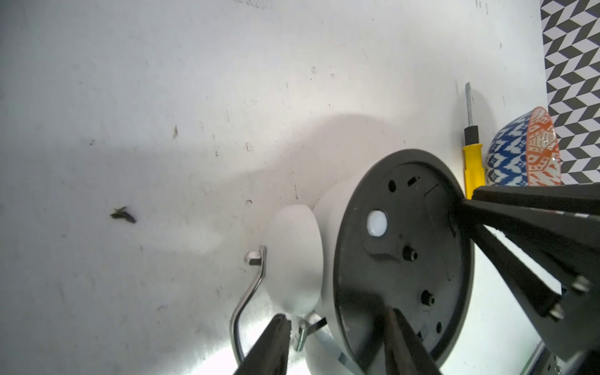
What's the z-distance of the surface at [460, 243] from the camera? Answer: 141 millimetres
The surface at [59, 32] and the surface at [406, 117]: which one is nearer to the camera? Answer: the surface at [59, 32]
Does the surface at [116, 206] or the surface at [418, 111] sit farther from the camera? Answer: the surface at [418, 111]
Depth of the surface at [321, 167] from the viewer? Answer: 147 millimetres
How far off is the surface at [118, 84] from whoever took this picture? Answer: 95 millimetres
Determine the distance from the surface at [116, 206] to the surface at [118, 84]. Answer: 52 millimetres
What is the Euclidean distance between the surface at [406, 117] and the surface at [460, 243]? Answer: 115 millimetres
